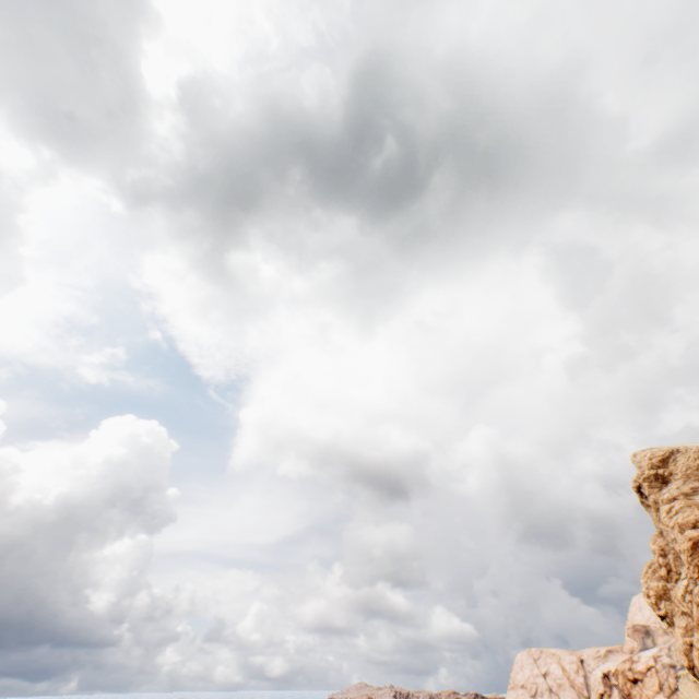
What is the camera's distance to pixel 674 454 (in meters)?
35.3

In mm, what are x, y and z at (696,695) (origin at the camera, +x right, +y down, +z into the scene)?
(58198, 58015, 58656)

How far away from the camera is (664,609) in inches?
1086

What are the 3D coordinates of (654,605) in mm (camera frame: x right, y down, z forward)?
(24852, 20851, 28453)

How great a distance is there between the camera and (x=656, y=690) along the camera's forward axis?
7225 centimetres

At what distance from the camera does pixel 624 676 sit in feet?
254

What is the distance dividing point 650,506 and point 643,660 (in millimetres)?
74950

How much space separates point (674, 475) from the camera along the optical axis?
34344 millimetres

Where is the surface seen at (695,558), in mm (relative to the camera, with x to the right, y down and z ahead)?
(23336, 14119, 23594)

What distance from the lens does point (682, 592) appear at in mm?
25984

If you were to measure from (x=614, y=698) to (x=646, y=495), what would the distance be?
8325 cm

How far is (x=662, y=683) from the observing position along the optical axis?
236 ft

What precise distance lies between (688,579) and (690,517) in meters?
4.72

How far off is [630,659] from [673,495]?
78233mm

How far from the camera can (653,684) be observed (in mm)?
73125

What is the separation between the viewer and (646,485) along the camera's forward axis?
3591 centimetres

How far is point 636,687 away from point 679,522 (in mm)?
82644
